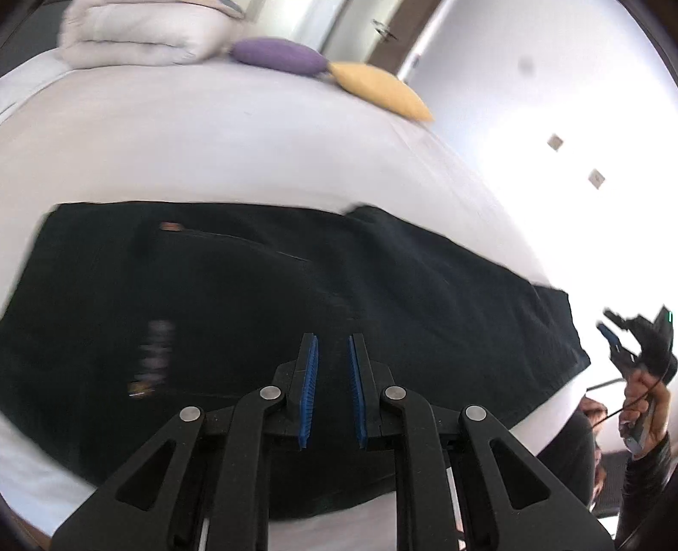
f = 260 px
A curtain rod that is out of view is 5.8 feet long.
is the spot at 400,439 nearer to camera compared to the spot at 330,413
Yes or no?
Answer:
Yes
20 in — is the spot at 503,312 closer than that to the camera? Yes or no?
Answer:
Yes
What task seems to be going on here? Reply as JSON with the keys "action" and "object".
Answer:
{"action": "folding or spreading out", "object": "dark garment or cloth"}
Can you measure the spot near 263,298 to the spot at 385,380 (inches)?
Answer:
About 3.2 in
Need depth of the spot near 263,298 from the camera. Give it in inches.
Answer:
About 5.5 in
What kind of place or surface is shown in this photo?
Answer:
It looks like a bedroom, with a bed covered by a white sheet.
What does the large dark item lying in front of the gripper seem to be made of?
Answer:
It seems to be made of dark fabric.
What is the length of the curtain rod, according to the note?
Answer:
5.8 feet
